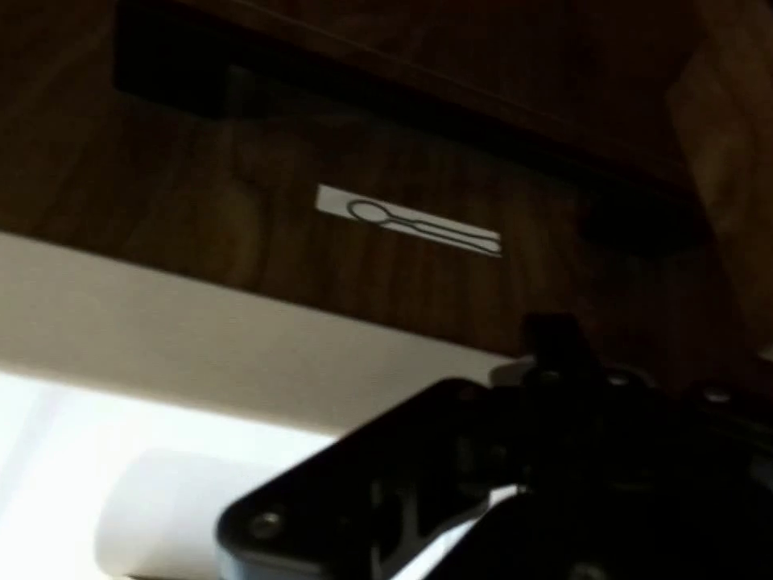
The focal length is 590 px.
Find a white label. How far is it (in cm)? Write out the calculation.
Position in the image: (408, 219)
Edge pixels: (315, 196), (500, 246)
Apparent span = √((500 - 315)² + (246 - 196)²) = 192 px
True span ≈ 7.1 cm
Distance from the camera = focal length · true span / apparent span = 590 · 7.1 / 192 = 21.8 cm
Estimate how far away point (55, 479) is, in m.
0.185
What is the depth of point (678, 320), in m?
0.239
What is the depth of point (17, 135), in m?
0.176
